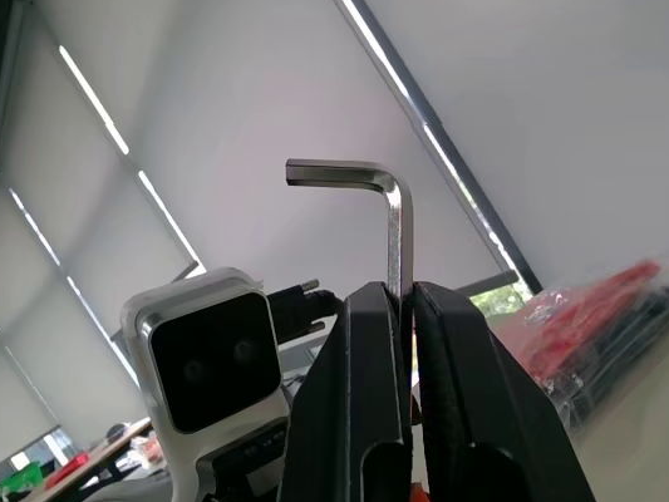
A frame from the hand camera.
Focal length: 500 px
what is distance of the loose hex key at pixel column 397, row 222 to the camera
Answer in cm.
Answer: ~10.1 centimeters
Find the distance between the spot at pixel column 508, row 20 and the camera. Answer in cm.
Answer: ~81.9 centimeters
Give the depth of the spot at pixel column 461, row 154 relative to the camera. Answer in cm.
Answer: ~101.1 centimeters
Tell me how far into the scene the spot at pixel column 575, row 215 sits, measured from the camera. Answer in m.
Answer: ~0.898 meters
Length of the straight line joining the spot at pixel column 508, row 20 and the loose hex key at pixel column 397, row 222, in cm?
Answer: ~85.4 centimeters
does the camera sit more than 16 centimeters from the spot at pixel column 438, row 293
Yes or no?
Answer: No
